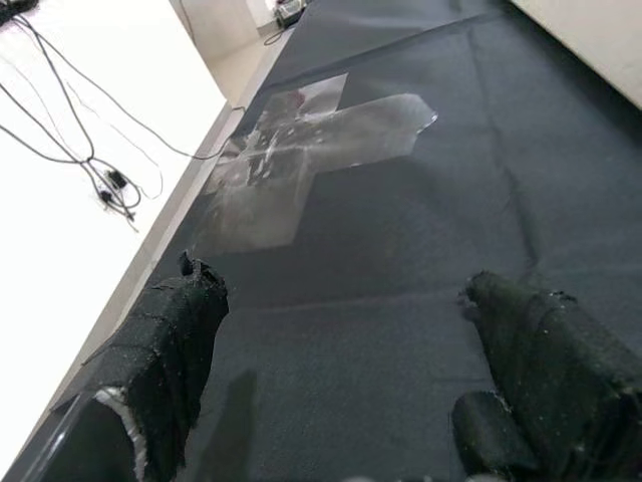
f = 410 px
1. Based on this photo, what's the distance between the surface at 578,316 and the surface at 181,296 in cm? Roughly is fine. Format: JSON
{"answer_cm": 8}
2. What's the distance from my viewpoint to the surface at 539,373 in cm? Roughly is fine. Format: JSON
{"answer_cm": 8}
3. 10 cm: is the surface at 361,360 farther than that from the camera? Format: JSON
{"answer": true}
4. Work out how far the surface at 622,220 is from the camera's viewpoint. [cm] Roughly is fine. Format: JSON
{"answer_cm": 16}
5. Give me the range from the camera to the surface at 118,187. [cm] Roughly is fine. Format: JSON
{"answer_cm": 124}
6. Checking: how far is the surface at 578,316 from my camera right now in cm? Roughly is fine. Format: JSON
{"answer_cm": 7}
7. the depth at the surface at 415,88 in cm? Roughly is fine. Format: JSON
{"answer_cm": 31}
